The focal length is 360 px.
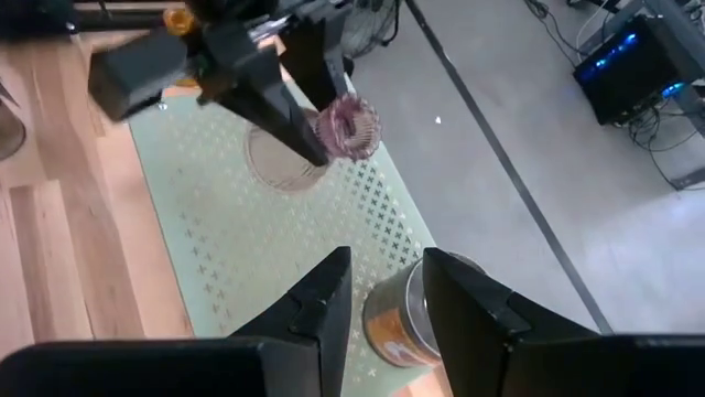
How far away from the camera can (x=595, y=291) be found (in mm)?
1741

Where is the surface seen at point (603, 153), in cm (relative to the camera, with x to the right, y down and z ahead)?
(153.1, -28.3, 222.3)

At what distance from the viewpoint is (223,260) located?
28.8 centimetres

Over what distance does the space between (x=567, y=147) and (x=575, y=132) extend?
0.551 feet

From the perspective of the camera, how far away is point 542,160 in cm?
201.3

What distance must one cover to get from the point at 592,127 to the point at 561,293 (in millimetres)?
1247

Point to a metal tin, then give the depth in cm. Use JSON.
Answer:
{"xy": [413, 314], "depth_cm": 23.1}

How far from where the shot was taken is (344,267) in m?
0.089

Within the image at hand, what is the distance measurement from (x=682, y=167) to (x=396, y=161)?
7.273 ft

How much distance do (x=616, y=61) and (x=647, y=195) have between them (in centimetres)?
87.9

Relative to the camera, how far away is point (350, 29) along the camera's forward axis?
1.649m

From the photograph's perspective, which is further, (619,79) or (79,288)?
(619,79)

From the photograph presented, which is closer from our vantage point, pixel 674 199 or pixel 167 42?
pixel 167 42

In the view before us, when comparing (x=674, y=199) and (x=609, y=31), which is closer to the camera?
(x=674, y=199)

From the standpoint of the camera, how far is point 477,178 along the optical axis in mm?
1800

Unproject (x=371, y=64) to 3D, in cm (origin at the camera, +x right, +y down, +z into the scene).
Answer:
(6.6, -71.3, 189.1)

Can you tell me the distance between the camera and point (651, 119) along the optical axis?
98.20 inches

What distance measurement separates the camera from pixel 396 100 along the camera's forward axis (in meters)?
1.837
